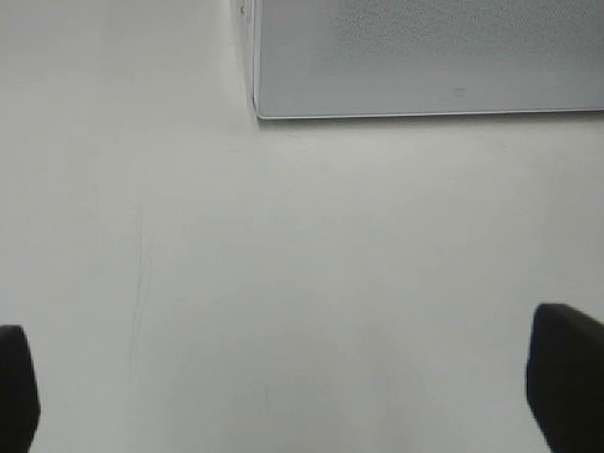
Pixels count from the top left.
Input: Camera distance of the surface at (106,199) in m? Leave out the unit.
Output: 0.473
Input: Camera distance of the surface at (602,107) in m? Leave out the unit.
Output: 0.567
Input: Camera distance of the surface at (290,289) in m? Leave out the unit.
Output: 0.433
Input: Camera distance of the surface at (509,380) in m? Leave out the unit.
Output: 0.403
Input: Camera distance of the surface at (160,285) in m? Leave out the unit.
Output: 0.427
